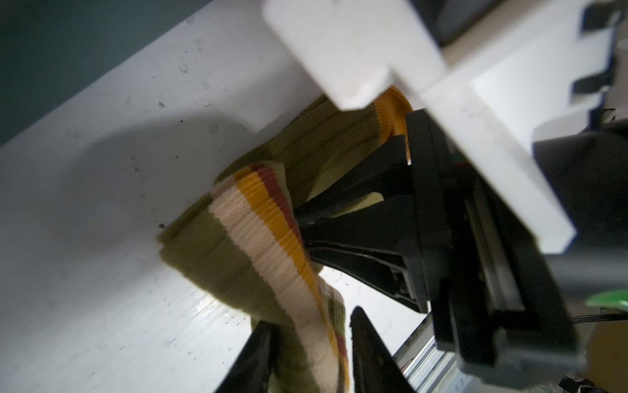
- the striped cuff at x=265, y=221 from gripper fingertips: 0.048 meters
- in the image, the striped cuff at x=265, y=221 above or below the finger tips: above
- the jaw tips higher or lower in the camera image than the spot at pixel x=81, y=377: higher
